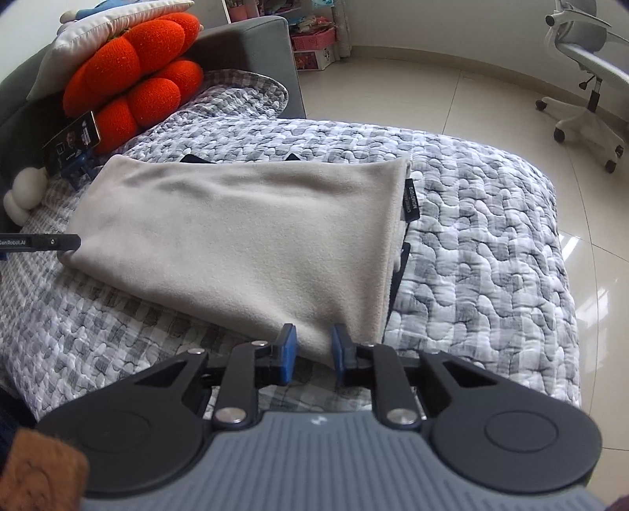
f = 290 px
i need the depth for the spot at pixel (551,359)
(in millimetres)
148 millimetres
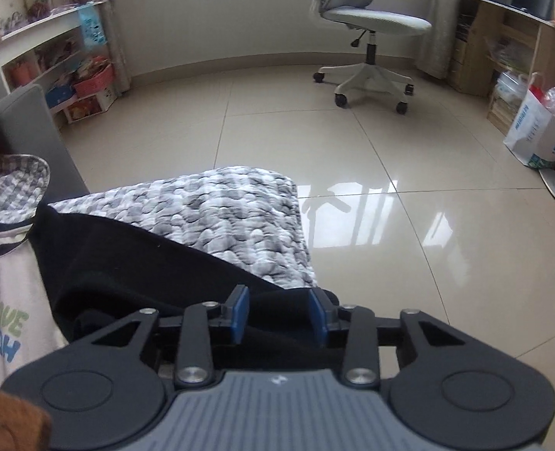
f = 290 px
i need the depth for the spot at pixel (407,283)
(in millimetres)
650 millimetres
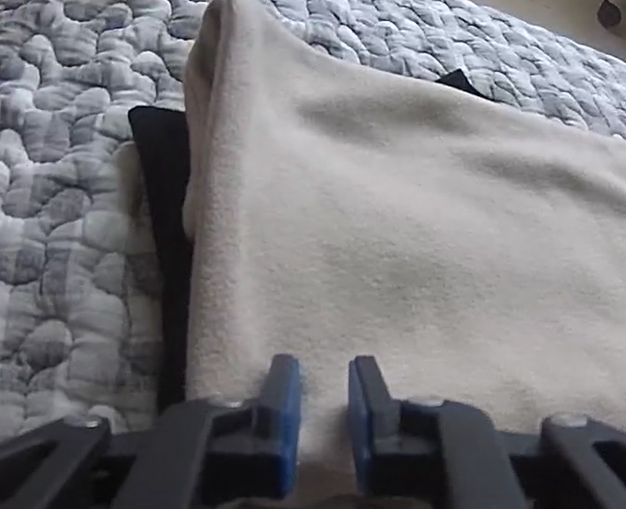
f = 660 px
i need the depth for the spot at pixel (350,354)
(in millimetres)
176 millimetres
